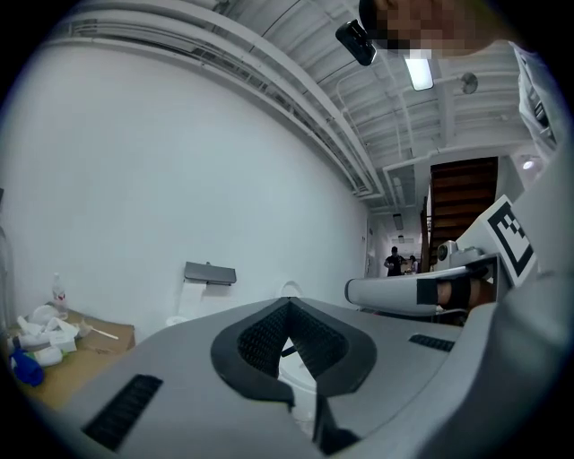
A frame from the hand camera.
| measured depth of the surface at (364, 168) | 1.65 m |
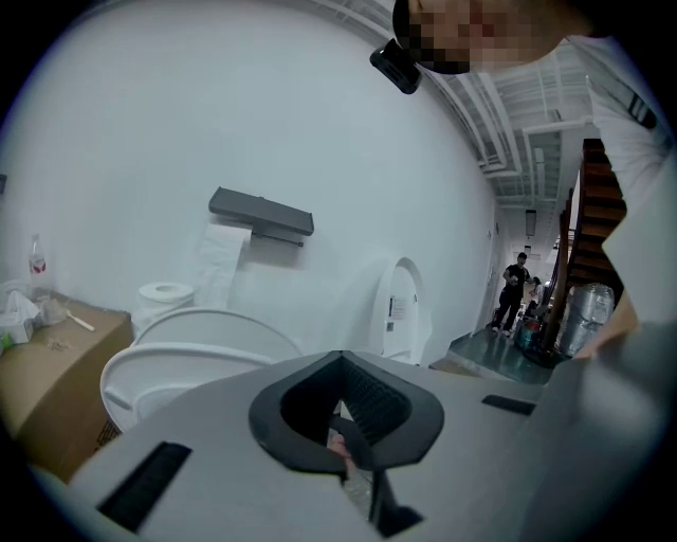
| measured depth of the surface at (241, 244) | 0.37 m |
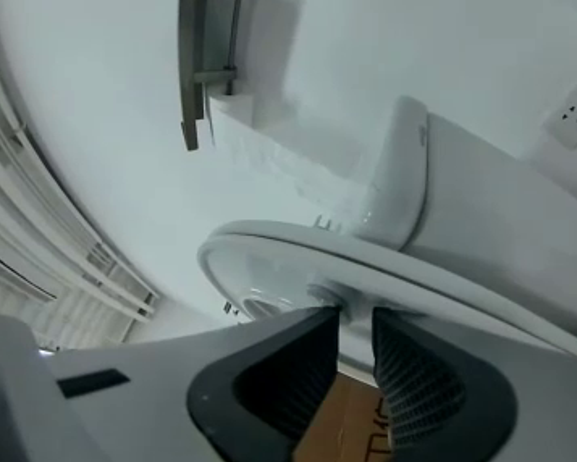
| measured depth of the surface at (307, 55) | 0.29 m |
